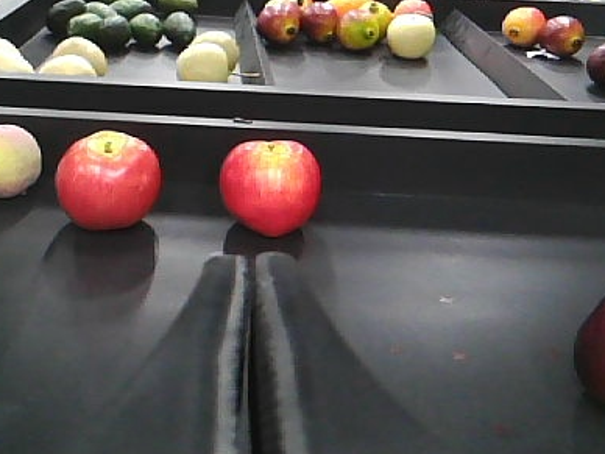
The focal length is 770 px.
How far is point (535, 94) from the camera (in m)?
1.117
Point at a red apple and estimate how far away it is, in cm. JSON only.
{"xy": [272, 178], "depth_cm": 71.0}
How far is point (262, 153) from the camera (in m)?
0.734
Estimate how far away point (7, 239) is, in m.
0.716
